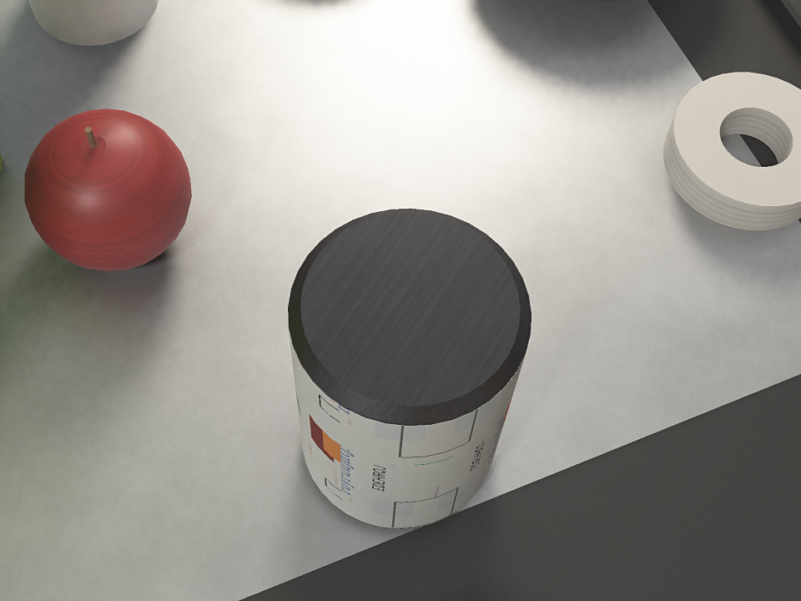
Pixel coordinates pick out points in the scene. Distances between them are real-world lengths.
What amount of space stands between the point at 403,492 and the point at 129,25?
0.891ft

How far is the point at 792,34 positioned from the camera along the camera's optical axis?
53.1 centimetres

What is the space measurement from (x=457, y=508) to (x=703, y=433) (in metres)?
0.10

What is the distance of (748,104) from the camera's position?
1.608 feet

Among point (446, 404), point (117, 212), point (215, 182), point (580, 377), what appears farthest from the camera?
point (215, 182)

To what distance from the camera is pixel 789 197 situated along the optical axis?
46.7cm

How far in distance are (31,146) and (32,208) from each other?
0.249ft

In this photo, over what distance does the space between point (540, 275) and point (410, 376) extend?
0.521ft

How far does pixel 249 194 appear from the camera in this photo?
18.94 inches

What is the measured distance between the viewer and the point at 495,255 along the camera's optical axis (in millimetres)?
342

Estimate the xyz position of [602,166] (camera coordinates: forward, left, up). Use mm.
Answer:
(495, -90, 60)

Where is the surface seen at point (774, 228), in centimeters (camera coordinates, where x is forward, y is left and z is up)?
(48.2, -16.2, 3.1)

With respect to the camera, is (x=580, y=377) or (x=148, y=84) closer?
(x=580, y=377)

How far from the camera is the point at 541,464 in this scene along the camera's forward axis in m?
0.43

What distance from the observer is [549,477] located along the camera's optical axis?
0.42 metres

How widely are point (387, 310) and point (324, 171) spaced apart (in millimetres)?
170

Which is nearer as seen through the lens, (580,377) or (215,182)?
(580,377)

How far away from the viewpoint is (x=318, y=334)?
0.33 metres

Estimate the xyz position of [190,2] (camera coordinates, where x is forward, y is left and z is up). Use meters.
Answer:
(0.532, 0.101, 0.143)

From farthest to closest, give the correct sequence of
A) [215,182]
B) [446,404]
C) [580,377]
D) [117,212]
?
[215,182]
[580,377]
[117,212]
[446,404]

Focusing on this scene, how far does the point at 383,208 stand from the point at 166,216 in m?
0.10

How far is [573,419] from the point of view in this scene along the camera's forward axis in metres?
0.44

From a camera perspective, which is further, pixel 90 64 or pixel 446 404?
pixel 90 64
